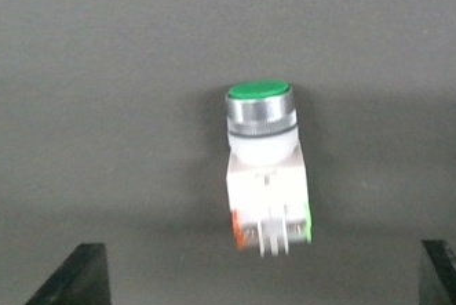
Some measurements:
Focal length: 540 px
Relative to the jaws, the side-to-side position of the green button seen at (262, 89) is 0.4 cm to the left.
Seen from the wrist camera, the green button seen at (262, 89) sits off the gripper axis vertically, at 5.2 cm up.
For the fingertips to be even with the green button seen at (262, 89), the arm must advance 5.3 cm.
